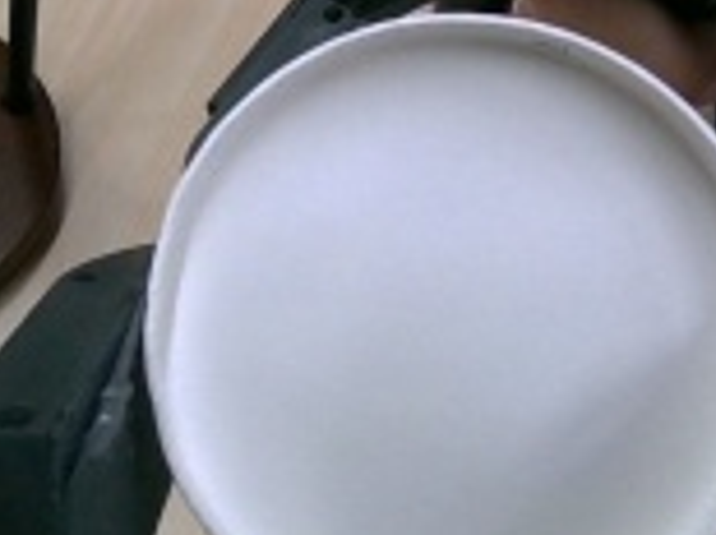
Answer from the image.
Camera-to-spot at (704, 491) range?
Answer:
7.6 centimetres.
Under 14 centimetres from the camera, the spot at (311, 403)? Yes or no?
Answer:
Yes.
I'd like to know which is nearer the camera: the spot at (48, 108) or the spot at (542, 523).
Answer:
The spot at (542, 523).
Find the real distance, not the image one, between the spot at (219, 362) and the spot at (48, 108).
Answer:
20.1 centimetres.
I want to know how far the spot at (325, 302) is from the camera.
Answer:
8.0 centimetres.
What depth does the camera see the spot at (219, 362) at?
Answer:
8.2 centimetres.
